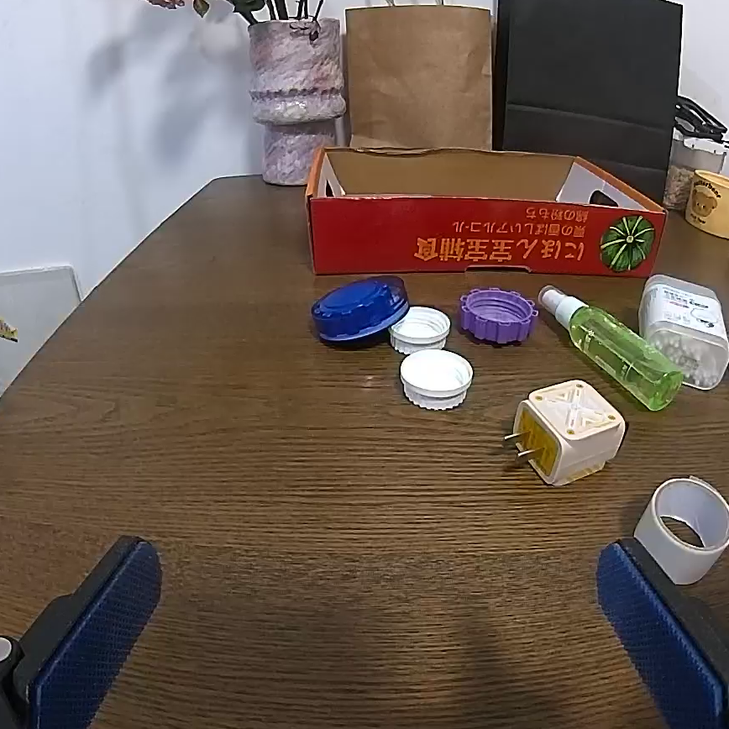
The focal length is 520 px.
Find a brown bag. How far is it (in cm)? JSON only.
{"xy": [420, 63], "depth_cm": 60.8}
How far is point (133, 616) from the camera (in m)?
0.089
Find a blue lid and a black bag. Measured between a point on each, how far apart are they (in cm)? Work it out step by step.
Blue lid: at (359, 309), depth ≈ 32.8 cm
Black bag: at (588, 55), depth ≈ 54.0 cm
Offset across the image ≈ 48.7 cm
Depth offset = 54.0 − 32.8 = 21.2 cm
Total distance = √(offset across the image² + depth offset²) = √(48.7² + 21.2²) = 53.1 cm
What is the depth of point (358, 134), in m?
0.687
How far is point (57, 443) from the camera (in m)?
0.267
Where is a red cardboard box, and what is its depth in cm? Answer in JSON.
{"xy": [387, 211], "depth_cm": 39.9}
